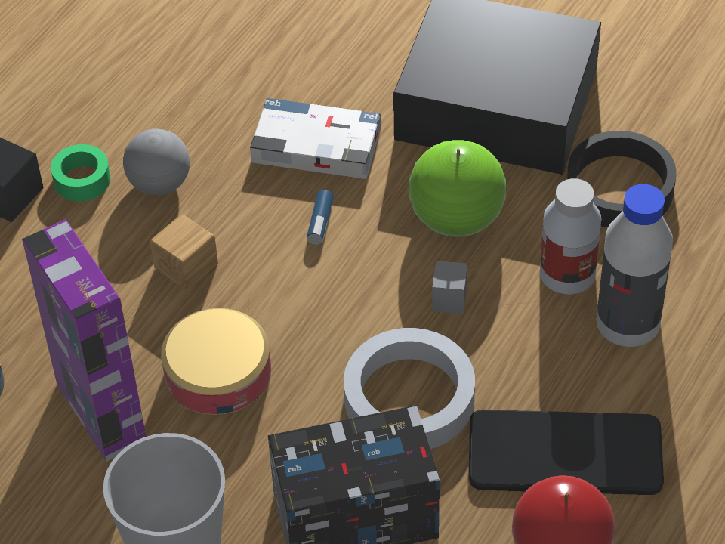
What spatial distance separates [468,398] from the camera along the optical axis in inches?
60.62

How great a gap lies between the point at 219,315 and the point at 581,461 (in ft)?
1.01

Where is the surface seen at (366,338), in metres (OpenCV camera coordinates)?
(0.003, 0.053, 1.609)

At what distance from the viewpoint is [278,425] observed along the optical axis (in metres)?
1.56

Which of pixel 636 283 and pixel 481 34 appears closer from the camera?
pixel 636 283

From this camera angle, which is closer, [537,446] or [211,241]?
[537,446]

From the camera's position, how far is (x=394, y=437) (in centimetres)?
145.0

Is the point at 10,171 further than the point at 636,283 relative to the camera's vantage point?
Yes

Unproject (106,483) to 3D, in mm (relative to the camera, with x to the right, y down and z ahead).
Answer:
(-179, 147, 1393)

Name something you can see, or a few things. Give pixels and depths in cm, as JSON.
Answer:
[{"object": "battery", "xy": [319, 217], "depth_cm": 167.3}, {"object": "bottle", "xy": [570, 239], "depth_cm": 158.0}]

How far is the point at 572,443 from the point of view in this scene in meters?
1.53

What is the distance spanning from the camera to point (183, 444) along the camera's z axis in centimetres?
142.0

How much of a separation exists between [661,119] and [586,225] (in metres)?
0.22

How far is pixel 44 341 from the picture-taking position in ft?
5.30

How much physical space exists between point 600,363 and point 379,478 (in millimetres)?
250

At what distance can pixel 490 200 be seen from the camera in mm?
1630

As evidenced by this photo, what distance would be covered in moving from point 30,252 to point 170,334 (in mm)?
170

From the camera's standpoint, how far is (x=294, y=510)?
141.4cm
